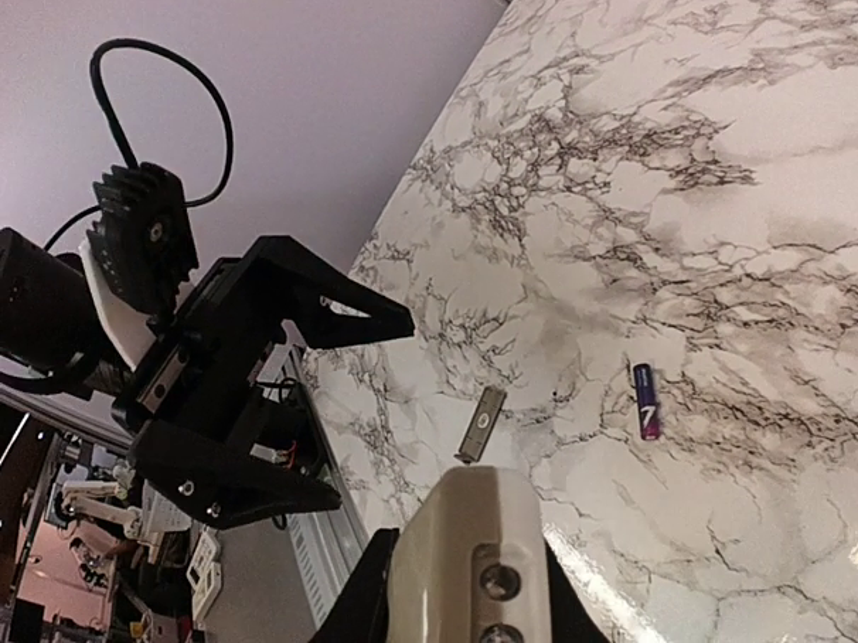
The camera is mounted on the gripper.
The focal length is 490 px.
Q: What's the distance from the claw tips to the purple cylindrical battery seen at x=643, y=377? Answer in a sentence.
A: From the fingertips, the distance to the purple cylindrical battery seen at x=643, y=377 comes to 192 millimetres.
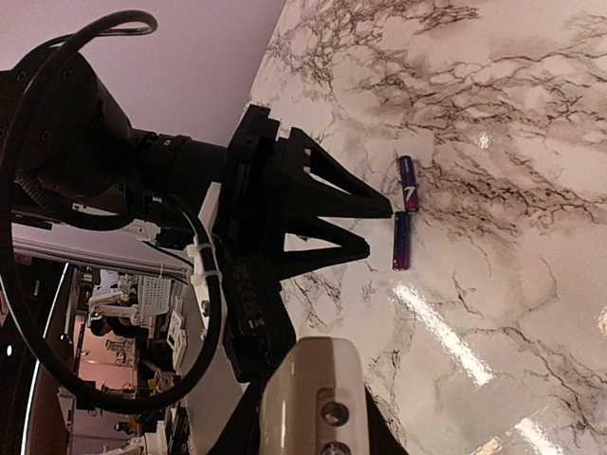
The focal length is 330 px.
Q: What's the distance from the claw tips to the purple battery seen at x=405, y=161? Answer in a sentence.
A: From the fingertips, the distance to the purple battery seen at x=405, y=161 comes to 187 millimetres.
